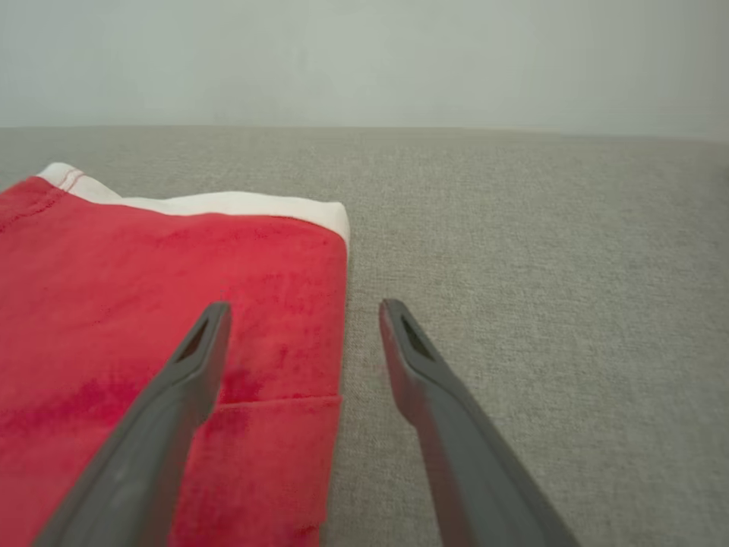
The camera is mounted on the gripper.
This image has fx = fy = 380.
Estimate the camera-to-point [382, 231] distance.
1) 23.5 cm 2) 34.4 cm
1) 23.5 cm
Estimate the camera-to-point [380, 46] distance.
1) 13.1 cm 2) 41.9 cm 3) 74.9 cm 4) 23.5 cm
2) 41.9 cm
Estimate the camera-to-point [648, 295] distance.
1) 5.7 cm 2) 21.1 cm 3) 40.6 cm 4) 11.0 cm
2) 21.1 cm
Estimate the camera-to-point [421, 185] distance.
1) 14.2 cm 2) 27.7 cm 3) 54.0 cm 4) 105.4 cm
2) 27.7 cm
